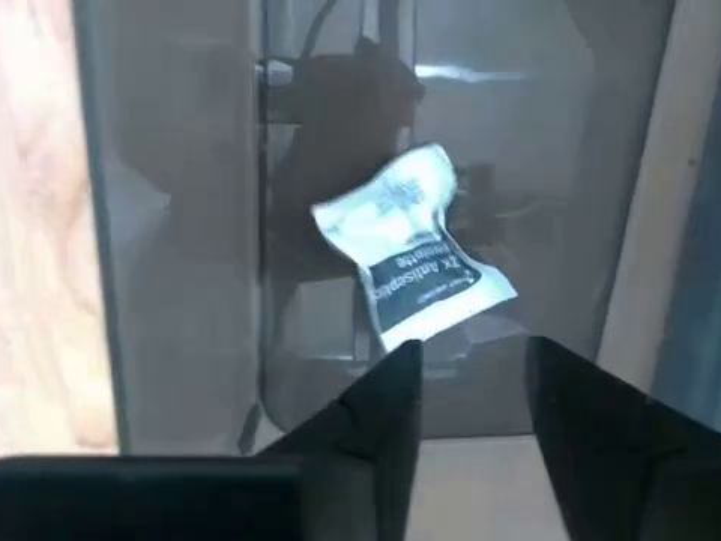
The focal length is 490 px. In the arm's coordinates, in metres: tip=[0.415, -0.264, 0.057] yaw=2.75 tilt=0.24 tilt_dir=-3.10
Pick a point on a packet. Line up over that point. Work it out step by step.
Packet: pixel (412, 269)
Where the gripper would land: (436, 308)
Gap right in the picture ≈ -0.007 m
Gap up in the picture ≈ 0.011 m
Picture right, in the arm's axes = (cos(yaw), sin(yaw)) = (cos(2.75), sin(2.75)) = (-0.924, 0.382)
Picture up, in the arm's axes = (-sin(yaw), cos(yaw)) = (-0.382, -0.924)
Move = gap right × picture right + gap up × picture up = -0.007 × (-0.924, 0.382) + 0.011 × (-0.382, -0.924) = (0.002, -0.013) m
New position = tip + move = (0.415, -0.264) + (0.002, -0.013) = (0.417, -0.277) m
Distance to move = √(0.002² + (-0.013)²) = 0.013 m
Lined up already (within 0.02 m)? 0.013 < 0.02, so yes
